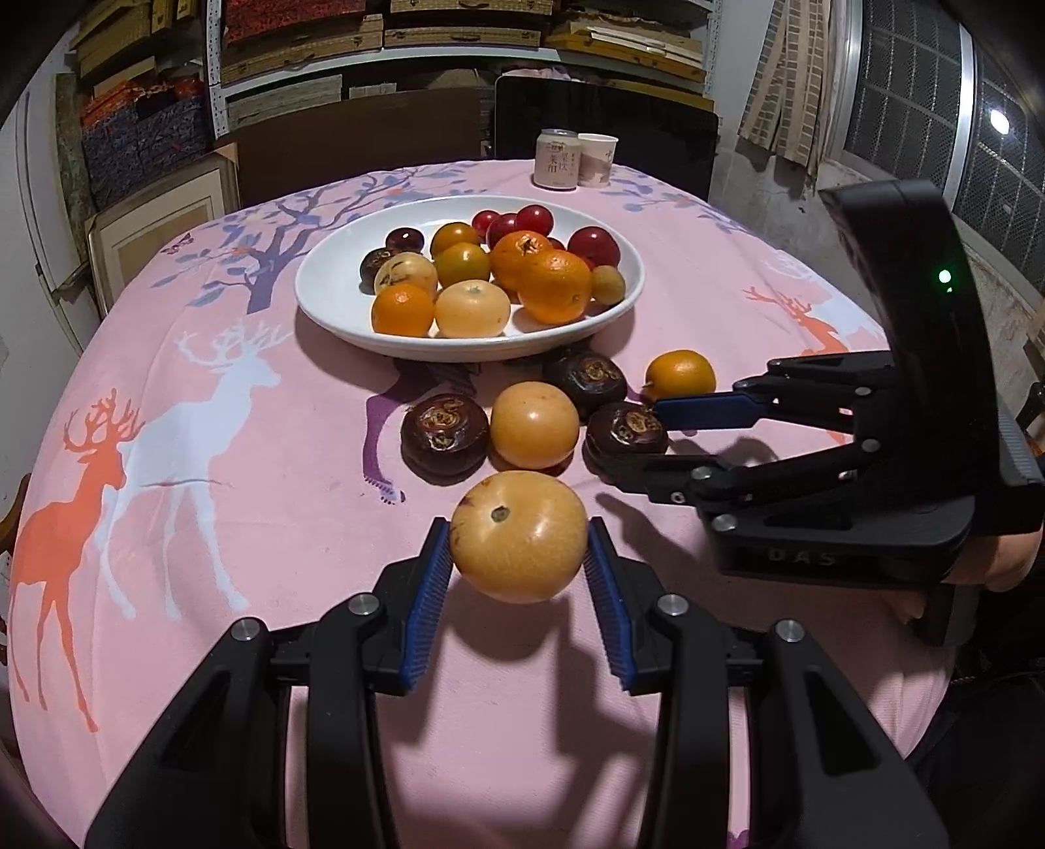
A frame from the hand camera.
Suppose the paper cup and the pale yellow-orange fruit at column 518, row 548 were shifted, keeping their distances from the camera, so it looked straight through both. Which would be in front, the pale yellow-orange fruit at column 518, row 548 or the paper cup? Format: JSON
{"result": "the pale yellow-orange fruit"}
If depth keying removed only the more distant of the pale yellow-orange fruit at column 518, row 548 and the paper cup, would the paper cup stay in the picture? Format: JSON
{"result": "no"}
